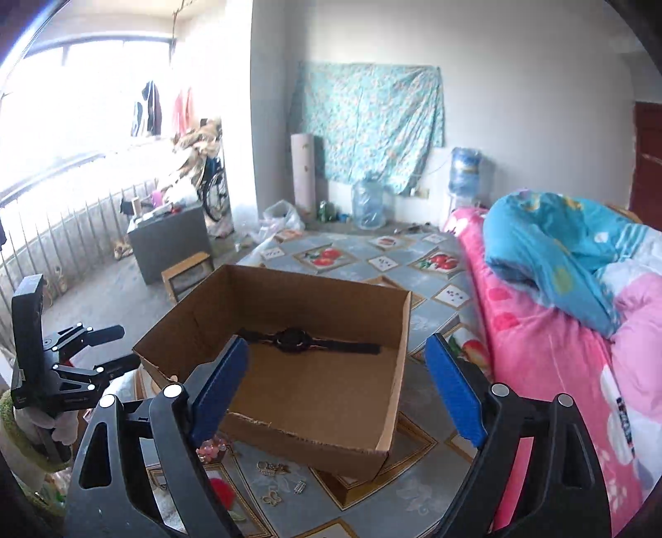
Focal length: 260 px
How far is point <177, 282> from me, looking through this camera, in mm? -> 1163 mm.
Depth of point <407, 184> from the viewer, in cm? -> 191.4 cm.
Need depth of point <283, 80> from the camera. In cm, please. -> 163.7 cm.
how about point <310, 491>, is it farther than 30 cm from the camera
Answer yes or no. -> No.
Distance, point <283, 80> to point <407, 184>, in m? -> 1.374 m.
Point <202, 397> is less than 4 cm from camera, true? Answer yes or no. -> No.
